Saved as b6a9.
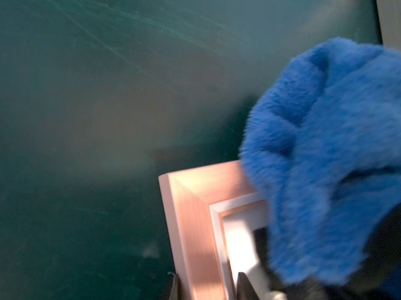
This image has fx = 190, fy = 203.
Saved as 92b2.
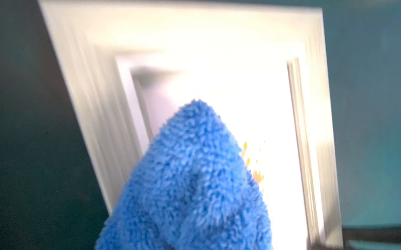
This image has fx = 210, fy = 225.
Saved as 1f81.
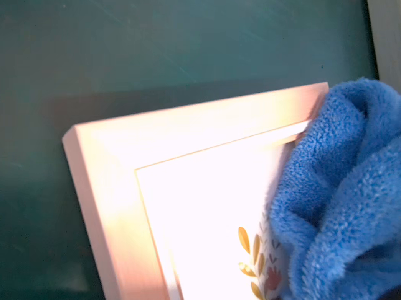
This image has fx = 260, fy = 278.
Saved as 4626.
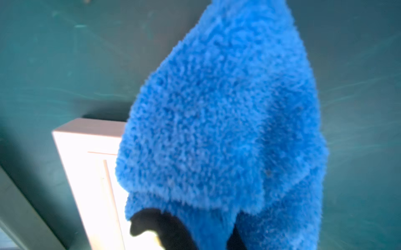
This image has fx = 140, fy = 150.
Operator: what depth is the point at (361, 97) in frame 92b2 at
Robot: 182 mm from the camera.
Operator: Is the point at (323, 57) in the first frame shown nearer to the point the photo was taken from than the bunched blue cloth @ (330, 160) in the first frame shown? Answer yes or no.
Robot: No.
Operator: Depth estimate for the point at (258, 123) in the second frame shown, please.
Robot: Roughly 131 mm.
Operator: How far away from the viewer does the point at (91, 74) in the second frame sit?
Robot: Its depth is about 94 mm.
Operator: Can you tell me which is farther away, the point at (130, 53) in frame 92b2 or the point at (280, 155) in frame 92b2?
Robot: It would be the point at (280, 155) in frame 92b2.
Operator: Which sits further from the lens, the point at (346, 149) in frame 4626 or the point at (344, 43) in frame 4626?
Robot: It's the point at (346, 149) in frame 4626.
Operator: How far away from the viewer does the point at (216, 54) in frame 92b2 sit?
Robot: Looks like 119 mm.
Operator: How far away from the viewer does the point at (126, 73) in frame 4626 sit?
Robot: Looks like 100 mm.
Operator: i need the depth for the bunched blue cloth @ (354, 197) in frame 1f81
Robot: Close to 118 mm.
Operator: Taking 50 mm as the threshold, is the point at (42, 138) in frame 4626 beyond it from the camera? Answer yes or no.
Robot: Yes.
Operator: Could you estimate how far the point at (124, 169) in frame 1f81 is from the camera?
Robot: Maybe 81 mm.
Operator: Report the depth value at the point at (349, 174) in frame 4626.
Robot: The depth is 113 mm.
